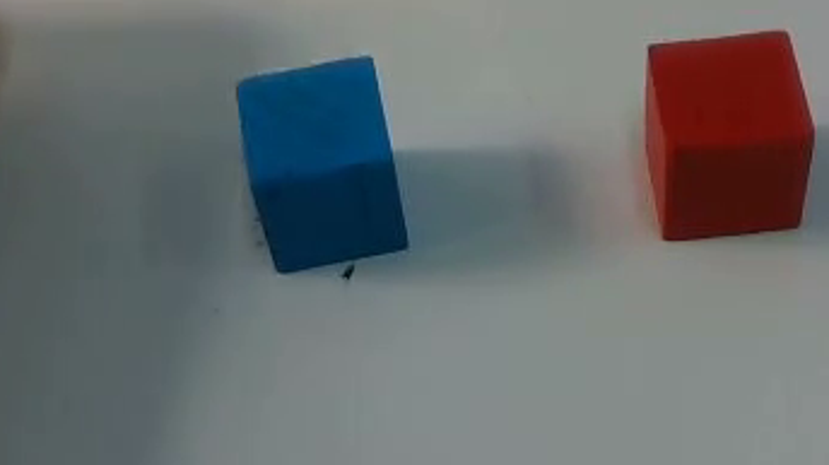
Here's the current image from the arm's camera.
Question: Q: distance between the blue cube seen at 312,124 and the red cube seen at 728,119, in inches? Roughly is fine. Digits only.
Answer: 5

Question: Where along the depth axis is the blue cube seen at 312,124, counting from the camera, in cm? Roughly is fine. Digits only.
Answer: 49

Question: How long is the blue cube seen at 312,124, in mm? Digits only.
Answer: 68

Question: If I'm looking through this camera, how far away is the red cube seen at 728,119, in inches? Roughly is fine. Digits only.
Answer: 19

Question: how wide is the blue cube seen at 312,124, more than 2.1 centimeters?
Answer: yes

